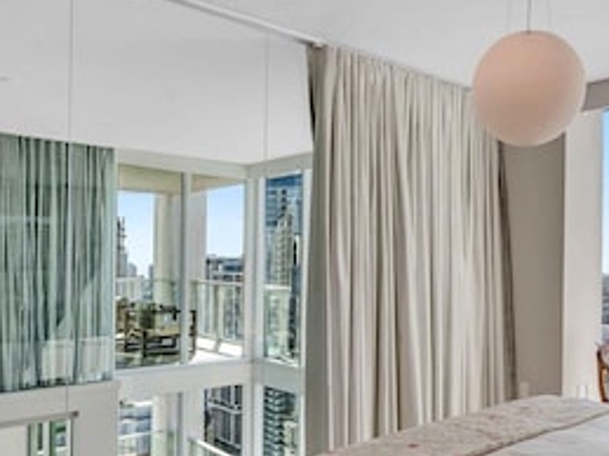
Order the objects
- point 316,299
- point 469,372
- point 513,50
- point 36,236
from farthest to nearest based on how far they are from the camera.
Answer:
point 469,372
point 316,299
point 36,236
point 513,50

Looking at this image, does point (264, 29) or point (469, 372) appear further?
point (469, 372)

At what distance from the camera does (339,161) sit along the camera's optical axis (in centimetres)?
379

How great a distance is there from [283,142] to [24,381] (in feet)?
6.37

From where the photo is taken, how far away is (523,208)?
4.65 meters

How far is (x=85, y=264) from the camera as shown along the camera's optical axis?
10.9 ft

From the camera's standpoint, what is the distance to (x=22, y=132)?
3.17 metres

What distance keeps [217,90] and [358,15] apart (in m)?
1.04

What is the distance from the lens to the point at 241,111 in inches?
161

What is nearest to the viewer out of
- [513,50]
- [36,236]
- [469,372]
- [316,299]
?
[513,50]

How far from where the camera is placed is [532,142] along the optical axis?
2.35 m

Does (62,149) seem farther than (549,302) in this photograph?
No

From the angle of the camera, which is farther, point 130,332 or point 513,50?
point 130,332

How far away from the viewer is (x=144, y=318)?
364cm

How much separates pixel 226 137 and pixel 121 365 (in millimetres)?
1526

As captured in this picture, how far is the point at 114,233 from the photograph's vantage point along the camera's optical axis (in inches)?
136

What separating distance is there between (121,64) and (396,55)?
1.60 meters

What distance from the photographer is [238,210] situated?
4.22 m

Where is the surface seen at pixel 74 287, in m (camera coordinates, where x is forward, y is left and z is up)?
(3.26, 1.09, -0.30)

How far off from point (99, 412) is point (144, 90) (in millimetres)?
1789

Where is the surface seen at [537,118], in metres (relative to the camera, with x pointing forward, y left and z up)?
(2.21, -0.84, 0.39)

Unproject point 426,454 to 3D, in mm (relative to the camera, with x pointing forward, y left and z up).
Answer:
(2090, -423, -777)

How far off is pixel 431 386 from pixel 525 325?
3.29ft
